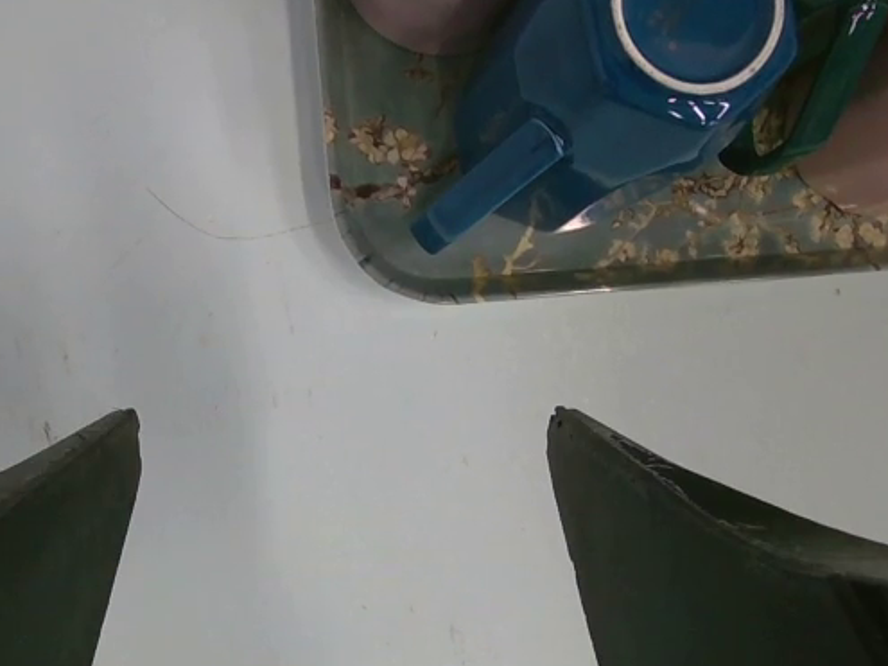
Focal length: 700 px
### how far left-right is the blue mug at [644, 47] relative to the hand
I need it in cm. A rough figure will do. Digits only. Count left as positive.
-8

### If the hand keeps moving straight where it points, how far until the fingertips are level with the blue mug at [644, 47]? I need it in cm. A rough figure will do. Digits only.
9

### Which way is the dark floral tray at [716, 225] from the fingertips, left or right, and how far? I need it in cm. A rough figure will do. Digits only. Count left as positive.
-16

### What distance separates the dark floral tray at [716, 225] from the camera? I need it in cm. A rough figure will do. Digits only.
30

